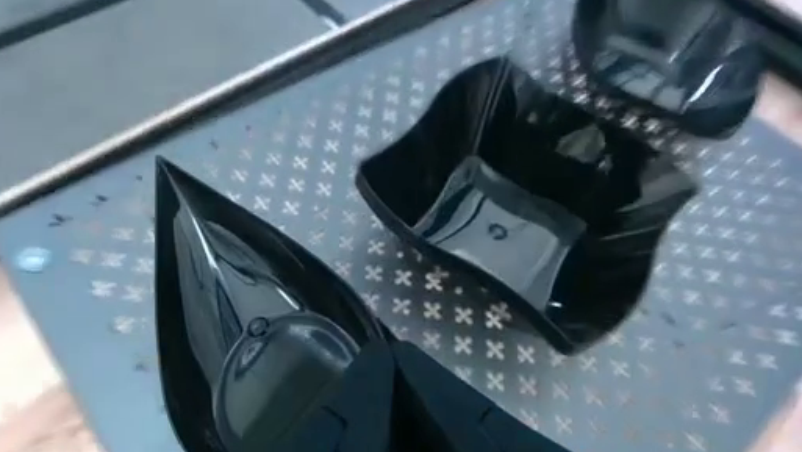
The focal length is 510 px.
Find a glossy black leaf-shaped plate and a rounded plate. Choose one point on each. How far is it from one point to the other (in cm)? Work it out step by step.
Glossy black leaf-shaped plate: at (233, 330), depth ~ 12.7 cm
Rounded plate: at (663, 55), depth ~ 23.5 cm
Offset in the image plane ~ 21.3 cm
Depth offset = 23.5 - 12.7 = 10.8 cm
Distance = sqrt(offset in the image plane**2 + depth offset**2) = sqrt(21.3**2 + 10.8**2) = 23.9 cm
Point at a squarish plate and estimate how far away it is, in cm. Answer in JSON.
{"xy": [521, 227], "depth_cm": 19.2}
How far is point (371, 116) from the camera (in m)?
0.21
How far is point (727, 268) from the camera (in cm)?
20.1
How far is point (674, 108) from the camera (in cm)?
22.1
